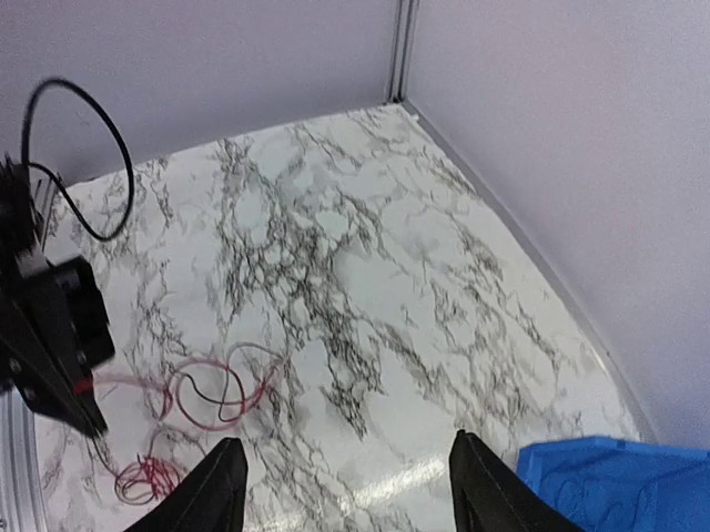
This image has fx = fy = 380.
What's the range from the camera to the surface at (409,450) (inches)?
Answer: Depth: 14.1 in.
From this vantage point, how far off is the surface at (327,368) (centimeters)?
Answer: That's 40.8 cm.
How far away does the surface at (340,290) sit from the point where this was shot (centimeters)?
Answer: It's 46.9 cm away.
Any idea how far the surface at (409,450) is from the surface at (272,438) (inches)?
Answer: It comes to 5.6 in.
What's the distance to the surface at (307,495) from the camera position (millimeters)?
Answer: It's roughly 327 mm from the lens.
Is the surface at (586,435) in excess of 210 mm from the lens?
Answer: Yep.
